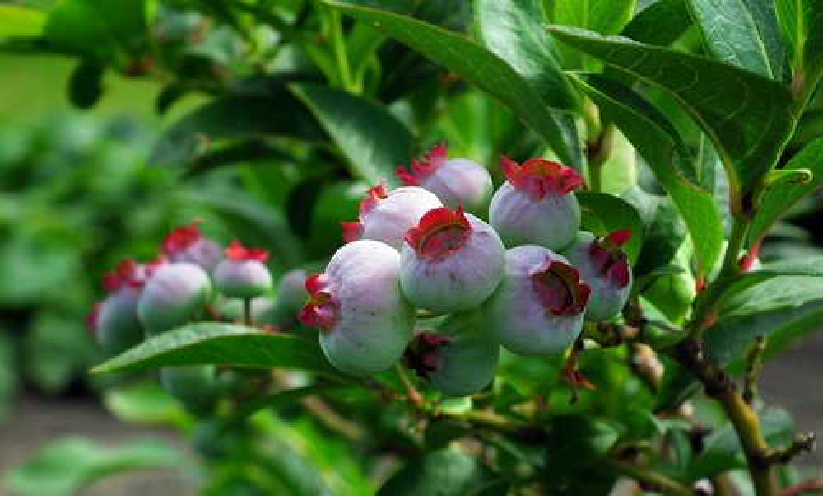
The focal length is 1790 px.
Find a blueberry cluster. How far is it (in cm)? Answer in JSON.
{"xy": [464, 274], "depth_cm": 20.6}
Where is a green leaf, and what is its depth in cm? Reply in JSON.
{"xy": [219, 350], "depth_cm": 25.4}
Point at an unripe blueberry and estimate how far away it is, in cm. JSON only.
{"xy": [361, 308], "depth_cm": 20.8}
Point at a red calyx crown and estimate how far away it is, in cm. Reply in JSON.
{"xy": [540, 177], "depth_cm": 21.8}
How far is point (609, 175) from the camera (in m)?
0.27
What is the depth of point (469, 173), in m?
0.23
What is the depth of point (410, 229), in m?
0.21
